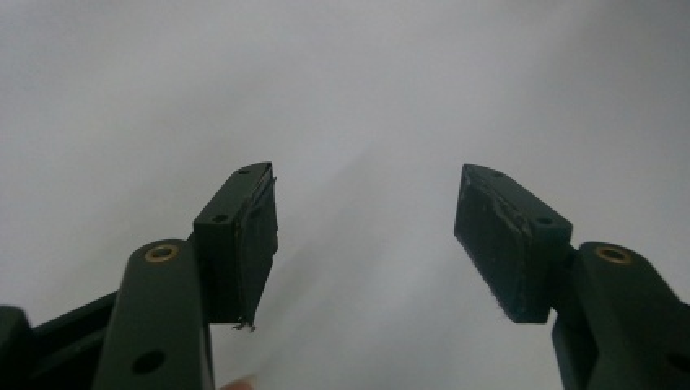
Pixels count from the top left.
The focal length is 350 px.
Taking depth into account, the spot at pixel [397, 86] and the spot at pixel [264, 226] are 12.5 cm apart.
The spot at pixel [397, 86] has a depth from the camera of 18.8 cm.
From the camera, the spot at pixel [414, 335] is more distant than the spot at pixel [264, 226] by 5.2 cm.
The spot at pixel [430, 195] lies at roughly 17.0 cm from the camera.
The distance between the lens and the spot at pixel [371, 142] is 17.5 cm.
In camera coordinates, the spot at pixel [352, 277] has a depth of 15.1 cm.
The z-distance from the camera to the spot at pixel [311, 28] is 19.3 cm.
